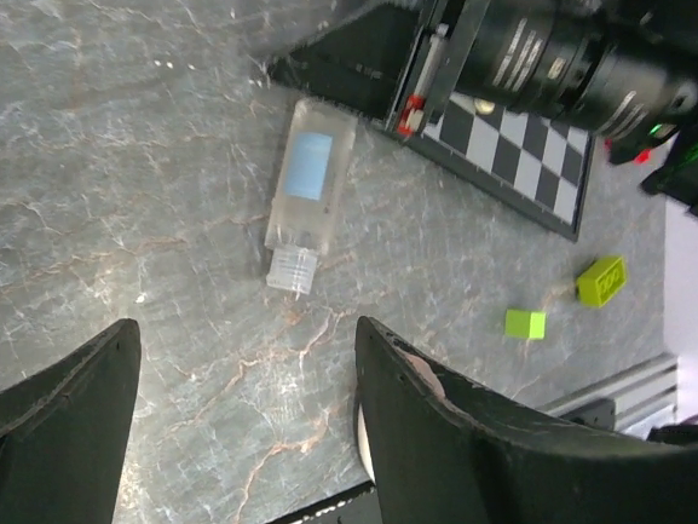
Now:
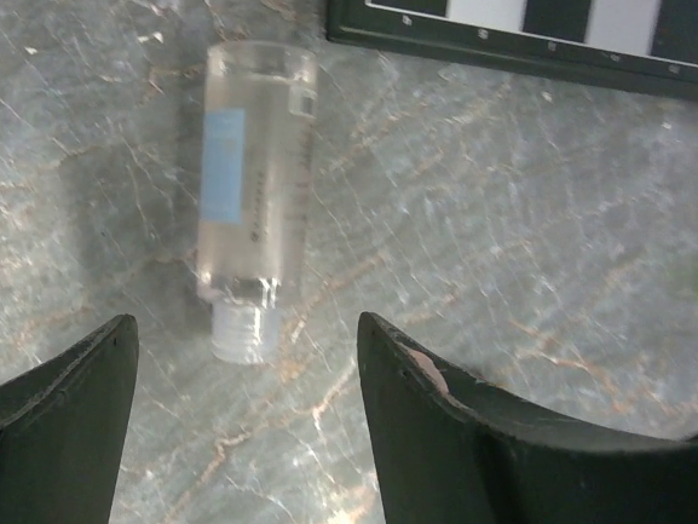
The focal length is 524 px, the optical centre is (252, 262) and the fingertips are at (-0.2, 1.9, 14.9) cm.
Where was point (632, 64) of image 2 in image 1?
[483, 176]
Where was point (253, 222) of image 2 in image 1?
[327, 202]
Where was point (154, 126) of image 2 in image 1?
[246, 134]
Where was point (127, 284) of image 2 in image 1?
[210, 231]
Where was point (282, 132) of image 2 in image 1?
[344, 156]
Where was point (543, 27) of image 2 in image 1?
[449, 139]
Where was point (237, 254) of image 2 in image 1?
[311, 219]
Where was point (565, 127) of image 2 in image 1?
[448, 205]
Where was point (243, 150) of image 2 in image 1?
[328, 158]
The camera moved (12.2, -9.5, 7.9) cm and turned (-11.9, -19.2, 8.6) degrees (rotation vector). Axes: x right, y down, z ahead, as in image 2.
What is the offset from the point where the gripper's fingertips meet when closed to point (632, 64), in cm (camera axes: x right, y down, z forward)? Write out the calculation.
In image 1: (483, 176)
Lens distortion: small
With the camera's turn undone = (483, 176) rotated by (11.9, 19.2, -8.6) degrees = (739, -44)
Disparity in y = -44 - 64 = -108 px
Pixels from centre = -44 - 262 = -306 px
Depth = (focal length * move down - pixels from centre * move ahead) / disparity = (524 * (-9.5) - (-306) * 7.9) / (-108) = (-4978 - (-2417.4)) / (-108) = -2560.6 / (-108) = 23.7 cm
Right of the camera: about 17.4 cm
Down from the camera: about -9.0 cm
From the fingertips = (right, down, depth) - fingertips = (17.4, -9.0, 23.7) - (-0.2, 1.9, 14.9) = (17.6, -10.9, 8.8) cm
Would the fingertips close on that exact spot? no
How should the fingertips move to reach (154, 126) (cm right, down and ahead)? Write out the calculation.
In image 1: (246, 134)
Lens distortion: small
With the camera's turn undone = (246, 134) rotated by (11.9, 19.2, -8.6) degrees = (403, -11)
Disparity in x = 403 - 154 = 249 px
Pixels from centre = 403 - 252 = 151 px
Depth = (focal length * move right - pixels from centre * move ahead) / disparity = (524 * 12.2 - 151 * 7.9) / 249 = (6392.8 - 1192.9) / 249 = 5199.9 / 249 = 20.9 cm
Right of the camera = (x - centre x) * depth / focal length = (154 - 252) * 20.9 / 524 = -3.9 cm
Down from the camera = (y - centre y) * depth / focal length = (126 - 262) * 20.9 / 524 = -5.4 cm
From the fingertips = (right, down, depth) - fingertips = (-3.9, -5.4, 20.9) - (-0.2, 1.9, 14.9) = (-3.7, -7.3, 6.0) cm
Would the fingertips close on that exact spot? no
